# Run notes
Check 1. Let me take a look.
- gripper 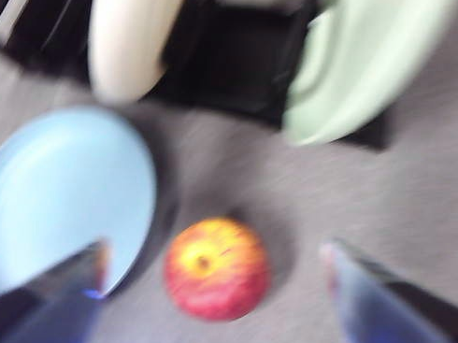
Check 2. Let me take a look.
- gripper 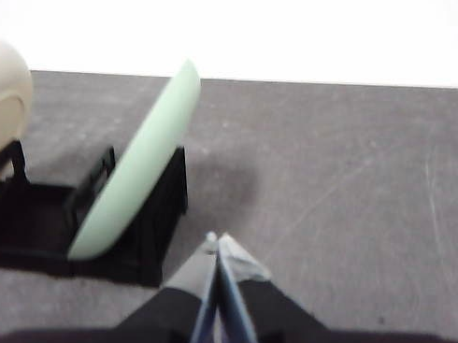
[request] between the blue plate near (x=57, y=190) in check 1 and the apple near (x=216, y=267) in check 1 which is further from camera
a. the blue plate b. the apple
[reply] a.
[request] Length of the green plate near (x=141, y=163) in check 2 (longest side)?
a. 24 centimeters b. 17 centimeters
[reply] b.
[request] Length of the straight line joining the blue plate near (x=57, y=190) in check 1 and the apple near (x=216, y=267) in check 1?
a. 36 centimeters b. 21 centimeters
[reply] b.
